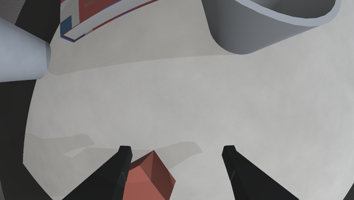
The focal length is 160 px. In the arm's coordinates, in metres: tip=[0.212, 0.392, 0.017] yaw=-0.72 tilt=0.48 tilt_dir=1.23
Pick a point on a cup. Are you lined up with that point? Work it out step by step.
Cup: at (21, 54)
Where the gripper would land: (181, 144)
Offset right in the image ~ -0.151 m
Offset up in the image ~ 0.080 m
Image right, in the arm's axes = (cos(yaw), sin(yaw)) = (cos(-0.72), sin(-0.72)) = (0.752, -0.659)
Image up, in the arm's axes = (-sin(yaw), cos(yaw)) = (0.659, 0.752)
Move = offset right * image right + offset up * image up = -0.151 * (0.752, -0.659) + 0.080 * (0.659, 0.752) = (-0.061, 0.160) m
New position = tip + move = (0.212, 0.392) + (-0.061, 0.160) = (0.151, 0.552) m
Length of the move = sqrt((-0.061)**2 + 0.160**2) = 0.171 m
Lined up (within 0.02 m)? 0.171 >= 0.02, so no
